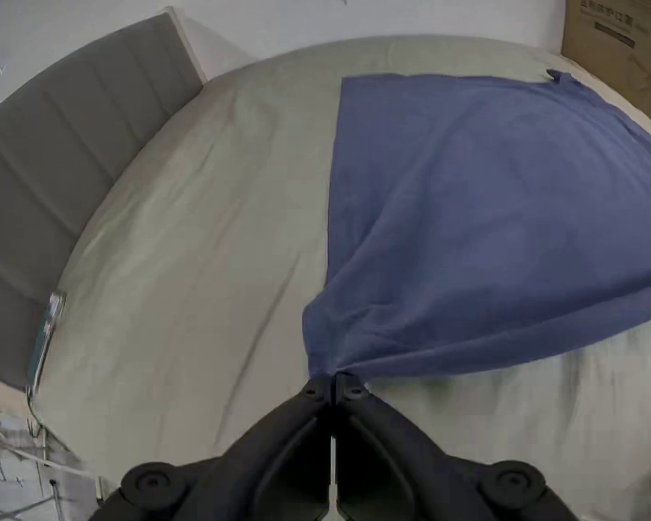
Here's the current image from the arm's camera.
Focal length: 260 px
Estimate how far from the lens the spot at column 414, row 303 is. Use m.
Answer:
About 0.16 m
What distance separates the spot at column 330, row 88 from the camera in m?
Answer:
About 0.41 m
In this photo, does the spot at column 131, row 407 lie less than 0.4 m from the point the shot was taken from? (Y/N)
Answer:
Y
please estimate depth for the spot at column 447, row 360
Use m.
Answer:
About 0.13 m
